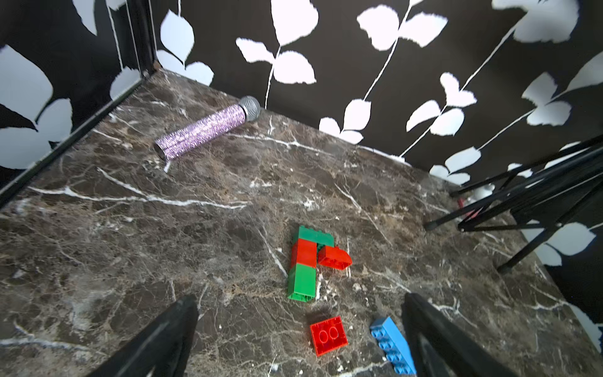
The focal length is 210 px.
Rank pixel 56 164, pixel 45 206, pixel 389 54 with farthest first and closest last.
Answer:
1. pixel 389 54
2. pixel 56 164
3. pixel 45 206

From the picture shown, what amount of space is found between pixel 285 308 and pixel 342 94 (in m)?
0.47

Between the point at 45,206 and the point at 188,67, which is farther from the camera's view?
the point at 188,67

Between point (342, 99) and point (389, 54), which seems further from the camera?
point (342, 99)

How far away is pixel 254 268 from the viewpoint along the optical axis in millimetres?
317

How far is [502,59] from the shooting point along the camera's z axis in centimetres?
45.3

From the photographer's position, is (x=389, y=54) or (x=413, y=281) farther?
(x=389, y=54)

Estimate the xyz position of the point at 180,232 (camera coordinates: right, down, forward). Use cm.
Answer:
(-16.9, 6.8, 31.0)

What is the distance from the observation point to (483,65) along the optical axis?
465 millimetres

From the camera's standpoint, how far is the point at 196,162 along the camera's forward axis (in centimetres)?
38.9

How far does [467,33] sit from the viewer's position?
0.43 m

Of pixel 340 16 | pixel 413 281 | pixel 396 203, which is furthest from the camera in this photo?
pixel 396 203

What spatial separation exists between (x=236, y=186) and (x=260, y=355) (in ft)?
0.79

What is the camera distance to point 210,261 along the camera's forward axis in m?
0.30

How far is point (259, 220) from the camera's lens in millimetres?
366

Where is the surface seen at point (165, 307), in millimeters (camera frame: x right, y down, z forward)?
(-158, 141, 255)

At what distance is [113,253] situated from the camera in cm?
26.8

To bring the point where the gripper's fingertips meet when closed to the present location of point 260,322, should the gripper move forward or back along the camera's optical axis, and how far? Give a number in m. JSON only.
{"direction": "forward", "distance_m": 0.185}

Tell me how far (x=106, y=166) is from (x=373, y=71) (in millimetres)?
554

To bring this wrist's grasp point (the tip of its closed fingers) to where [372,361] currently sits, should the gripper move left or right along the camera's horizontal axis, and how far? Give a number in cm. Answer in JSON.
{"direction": "right", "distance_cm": 10.8}

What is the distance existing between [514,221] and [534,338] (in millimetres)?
382

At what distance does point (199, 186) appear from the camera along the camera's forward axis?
1.188 ft

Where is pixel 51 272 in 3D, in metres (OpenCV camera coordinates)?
(-0.276, 0.095, 0.238)

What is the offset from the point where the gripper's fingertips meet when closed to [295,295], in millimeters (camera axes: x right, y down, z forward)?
(-1, 104, 216)

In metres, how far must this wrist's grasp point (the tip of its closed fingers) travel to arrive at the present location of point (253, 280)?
0.23

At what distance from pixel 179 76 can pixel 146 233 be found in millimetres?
385

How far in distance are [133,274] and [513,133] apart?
2.861ft
